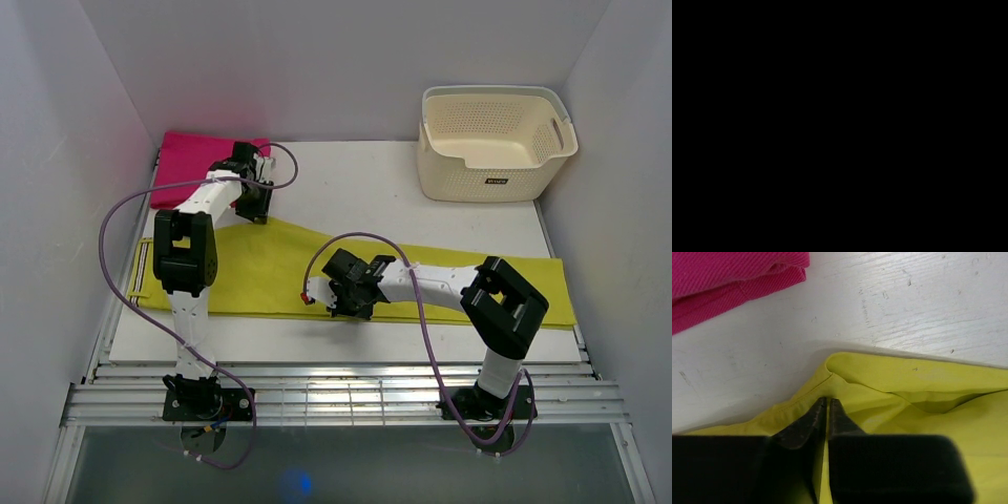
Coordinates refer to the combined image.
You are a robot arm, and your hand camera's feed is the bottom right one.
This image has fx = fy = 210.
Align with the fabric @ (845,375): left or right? Right.
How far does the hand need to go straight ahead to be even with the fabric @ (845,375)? 0.020 m.
